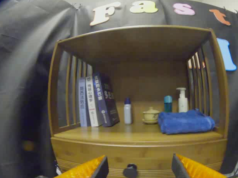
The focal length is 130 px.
Question: Find which of the drawer at column 139, row 158 and the blue-capped bottle at column 168, row 103 lies farther from the camera.
Answer: the blue-capped bottle

Question: Find which of the spot at pixel column 110, row 22 and the small white bottle at column 128, row 111 lies farther from the camera.
Answer: the spot at pixel column 110, row 22

Question: Find which of the folded blue towel at column 186, row 121 and the countertop at column 131, row 132 lies farther from the camera.
Answer: the countertop

